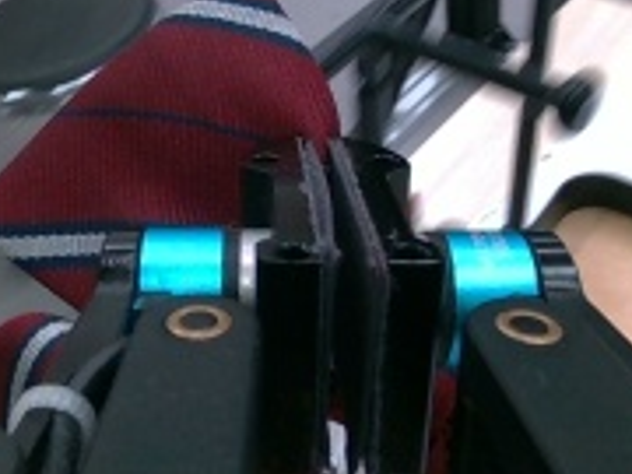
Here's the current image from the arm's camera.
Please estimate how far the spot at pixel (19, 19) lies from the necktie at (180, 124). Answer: approximately 106.3 centimeters
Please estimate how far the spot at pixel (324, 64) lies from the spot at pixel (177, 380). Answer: approximately 10.8 centimeters
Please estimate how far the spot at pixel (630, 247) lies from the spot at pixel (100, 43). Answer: approximately 80.2 centimeters
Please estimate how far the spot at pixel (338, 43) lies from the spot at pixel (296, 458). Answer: approximately 10.0 centimeters
